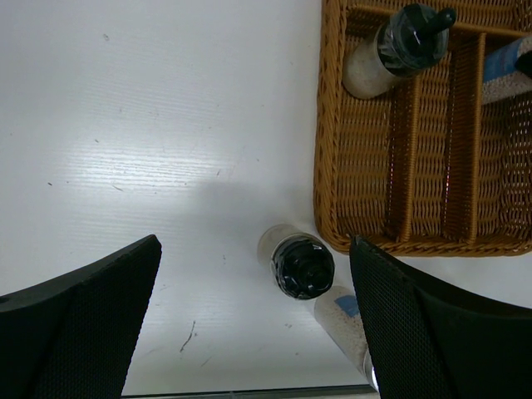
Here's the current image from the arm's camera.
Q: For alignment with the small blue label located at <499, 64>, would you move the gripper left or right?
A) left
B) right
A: B) right
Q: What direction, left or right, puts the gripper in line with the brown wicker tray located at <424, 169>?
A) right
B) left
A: A) right
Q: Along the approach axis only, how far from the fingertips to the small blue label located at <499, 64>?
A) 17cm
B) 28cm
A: B) 28cm
